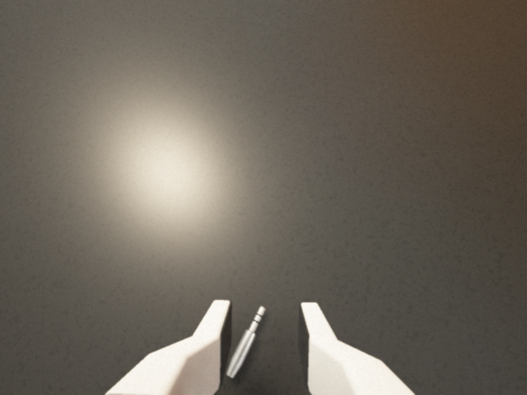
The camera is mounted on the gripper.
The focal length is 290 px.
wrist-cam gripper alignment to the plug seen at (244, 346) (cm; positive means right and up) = -1.0, -2.1
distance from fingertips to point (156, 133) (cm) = 16.0
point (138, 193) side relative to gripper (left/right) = left
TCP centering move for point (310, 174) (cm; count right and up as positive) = 3.1, 6.8
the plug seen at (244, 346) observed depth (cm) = 14.6
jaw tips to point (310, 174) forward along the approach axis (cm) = 8.1
